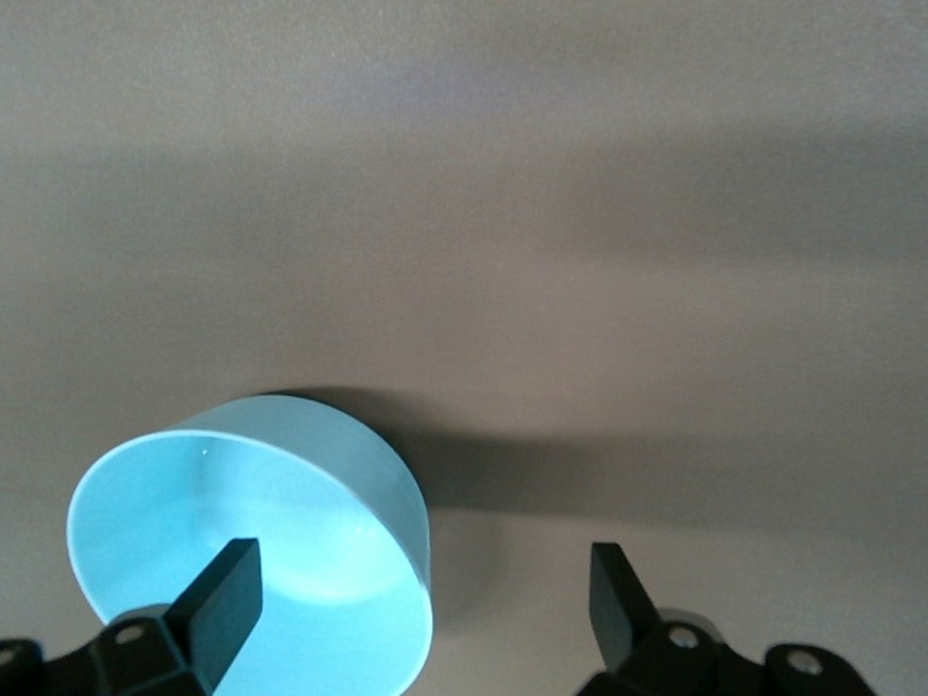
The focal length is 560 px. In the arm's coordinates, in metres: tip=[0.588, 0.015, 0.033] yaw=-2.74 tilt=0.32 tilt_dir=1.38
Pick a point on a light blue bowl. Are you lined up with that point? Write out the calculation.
Light blue bowl: at (287, 471)
Spot straight below the gripper: (430, 554)
Offset right in the image ≈ -0.062 m
Offset up in the image ≈ -0.002 m
Image right, in the arm's axes = (cos(yaw), sin(yaw)) = (cos(-2.74), sin(-2.74)) = (-0.920, -0.391)
Image up, in the arm's axes = (-sin(yaw), cos(yaw)) = (0.391, -0.920)
Move = offset right × image right + offset up × image up = -0.062 × (-0.920, -0.391) + (-0.002) × (0.391, -0.920) = (0.056, 0.026) m
Target = tip + move = (0.588, 0.015) + (0.056, 0.026) = (0.644, 0.041) m
Length of the move = √(0.056² + 0.026²) = 0.062 m
Lined up (within 0.02 m)? 0.062 ≥ 0.02, so no
